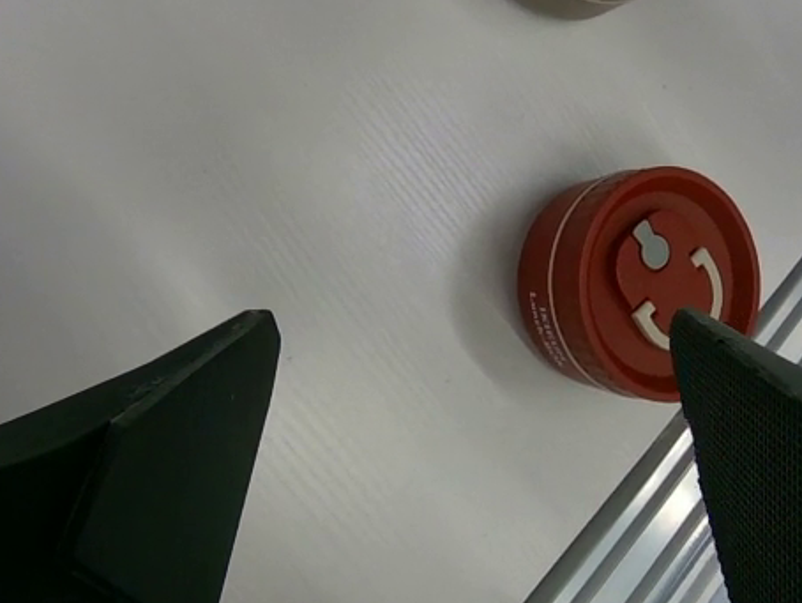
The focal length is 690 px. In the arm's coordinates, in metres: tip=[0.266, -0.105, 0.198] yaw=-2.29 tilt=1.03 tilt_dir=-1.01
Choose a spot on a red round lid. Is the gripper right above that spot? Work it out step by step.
Red round lid: pixel (668, 246)
Spot straight below the gripper: (302, 315)
Gap right in the picture ≈ 0.164 m
Gap up in the picture ≈ 0.032 m
Picture right, in the arm's axes = (cos(yaw), sin(yaw)) = (cos(-2.29), sin(-2.29)) = (-0.659, -0.752)
Picture up, in the arm's axes = (-sin(yaw), cos(yaw)) = (0.752, -0.659)
Move = gap right × picture right + gap up × picture up = 0.164 × (-0.659, -0.752) + 0.032 × (0.752, -0.659) = (-0.084, -0.144) m
New position = tip + move = (0.266, -0.105) + (-0.084, -0.144) = (0.182, -0.249) m
Distance to move = √((-0.084)² + (-0.144)²) = 0.167 m
Lined up (within 0.02 m)? 0.167 ≥ 0.02, so no
